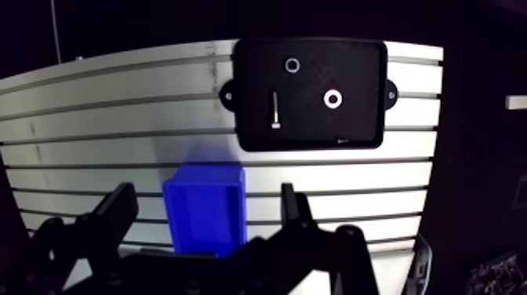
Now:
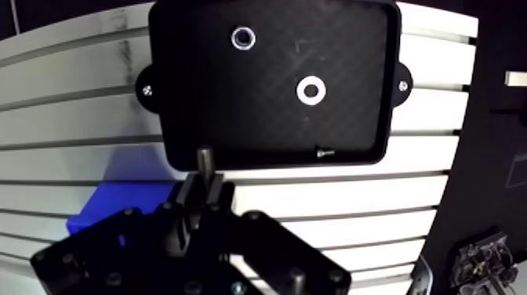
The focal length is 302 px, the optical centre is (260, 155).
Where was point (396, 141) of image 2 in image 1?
[391, 134]
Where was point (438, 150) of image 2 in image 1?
[422, 141]
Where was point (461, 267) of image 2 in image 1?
[472, 286]
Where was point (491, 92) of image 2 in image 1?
[495, 116]
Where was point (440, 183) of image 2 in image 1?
[426, 167]
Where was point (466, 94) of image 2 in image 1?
[439, 100]
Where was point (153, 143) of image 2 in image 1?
[226, 134]
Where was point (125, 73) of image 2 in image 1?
[212, 84]
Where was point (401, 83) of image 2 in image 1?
[390, 93]
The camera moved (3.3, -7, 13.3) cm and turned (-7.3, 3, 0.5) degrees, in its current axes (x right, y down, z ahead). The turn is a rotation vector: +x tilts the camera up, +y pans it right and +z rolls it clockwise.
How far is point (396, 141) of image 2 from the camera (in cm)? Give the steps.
Same point in image 1: (391, 134)
Lens distortion: too large to triangulate
Depth ≈ 27.7 cm
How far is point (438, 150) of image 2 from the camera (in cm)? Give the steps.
Same point in image 1: (422, 141)
Lens distortion: too large to triangulate
Depth ≈ 28.2 cm
